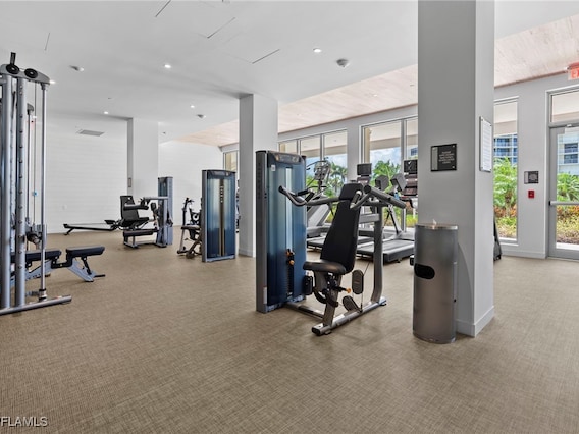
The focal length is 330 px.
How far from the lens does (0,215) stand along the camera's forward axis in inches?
134

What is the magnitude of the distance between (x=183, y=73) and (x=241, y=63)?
117 cm

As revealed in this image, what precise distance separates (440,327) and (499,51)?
4.70m

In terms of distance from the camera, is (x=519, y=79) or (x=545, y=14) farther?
(x=519, y=79)

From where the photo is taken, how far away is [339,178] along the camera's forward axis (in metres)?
9.64

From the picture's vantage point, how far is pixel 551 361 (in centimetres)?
224

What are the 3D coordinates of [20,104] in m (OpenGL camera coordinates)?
(-2.64, 1.11, -3.35)

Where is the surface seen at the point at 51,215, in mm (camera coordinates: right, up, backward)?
(-7609, 50, -10878)

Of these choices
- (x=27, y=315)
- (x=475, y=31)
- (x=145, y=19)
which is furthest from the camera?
(x=145, y=19)

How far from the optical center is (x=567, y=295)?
145 inches

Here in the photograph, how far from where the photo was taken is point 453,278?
8.37 ft

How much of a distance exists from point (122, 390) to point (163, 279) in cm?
285

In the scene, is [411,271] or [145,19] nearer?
[145,19]

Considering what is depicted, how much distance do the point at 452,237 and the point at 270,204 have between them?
1733 mm

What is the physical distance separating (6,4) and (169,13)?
68.8 inches

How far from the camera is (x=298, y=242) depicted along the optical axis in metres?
3.63

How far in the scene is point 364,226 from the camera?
725 cm

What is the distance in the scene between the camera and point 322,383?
203 centimetres

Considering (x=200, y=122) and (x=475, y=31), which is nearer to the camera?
(x=475, y=31)

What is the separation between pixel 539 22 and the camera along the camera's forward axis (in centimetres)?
384

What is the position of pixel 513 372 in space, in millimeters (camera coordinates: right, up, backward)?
(1483, -1029, -2107)

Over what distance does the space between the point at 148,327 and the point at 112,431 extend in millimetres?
1371

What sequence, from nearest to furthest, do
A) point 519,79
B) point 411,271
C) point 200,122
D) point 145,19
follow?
point 145,19
point 411,271
point 519,79
point 200,122
